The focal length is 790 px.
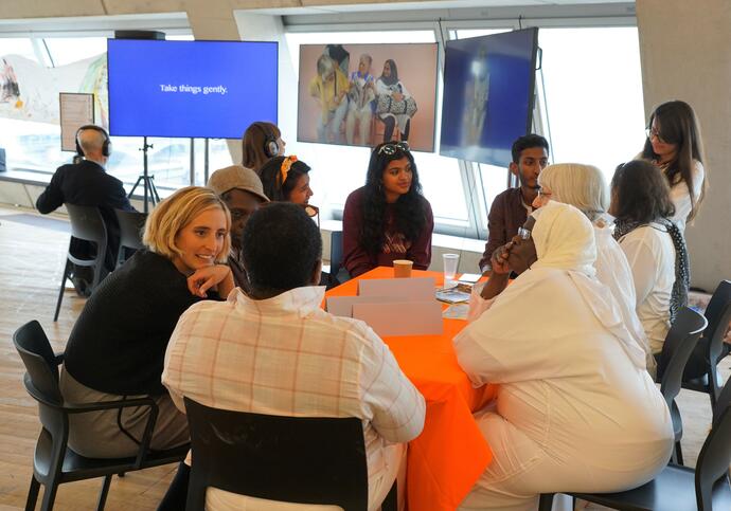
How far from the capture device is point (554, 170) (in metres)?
3.25

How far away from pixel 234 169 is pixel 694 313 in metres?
2.06

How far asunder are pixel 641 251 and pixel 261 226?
2.02m

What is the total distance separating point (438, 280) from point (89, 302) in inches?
66.3

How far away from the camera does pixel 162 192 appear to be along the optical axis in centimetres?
1023

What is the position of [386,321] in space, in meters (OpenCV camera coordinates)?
(0.07, 0.23, 2.74)

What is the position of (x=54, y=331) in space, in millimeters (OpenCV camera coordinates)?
(-2193, 538, 5590)

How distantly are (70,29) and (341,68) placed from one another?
4716mm

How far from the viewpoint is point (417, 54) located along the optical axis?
269 inches

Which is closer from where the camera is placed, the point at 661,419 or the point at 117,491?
the point at 661,419

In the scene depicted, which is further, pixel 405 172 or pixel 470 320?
pixel 405 172

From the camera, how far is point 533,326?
7.59ft

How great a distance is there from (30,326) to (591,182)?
215cm

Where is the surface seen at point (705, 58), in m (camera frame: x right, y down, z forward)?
(2.10, -1.22, 4.91)

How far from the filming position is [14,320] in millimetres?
5867

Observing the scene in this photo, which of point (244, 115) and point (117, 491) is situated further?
point (244, 115)

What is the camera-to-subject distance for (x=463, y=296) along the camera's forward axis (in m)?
3.38

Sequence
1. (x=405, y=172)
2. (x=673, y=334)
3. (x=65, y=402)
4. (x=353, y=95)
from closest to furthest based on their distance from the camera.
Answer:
1. (x=65, y=402)
2. (x=673, y=334)
3. (x=405, y=172)
4. (x=353, y=95)

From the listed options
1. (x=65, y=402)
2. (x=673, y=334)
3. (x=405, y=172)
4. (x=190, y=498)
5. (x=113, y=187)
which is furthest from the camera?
(x=113, y=187)

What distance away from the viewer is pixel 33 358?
2316 millimetres

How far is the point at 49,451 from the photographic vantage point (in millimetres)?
2516

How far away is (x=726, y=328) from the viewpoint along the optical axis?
325cm

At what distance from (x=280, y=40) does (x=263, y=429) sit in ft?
21.8
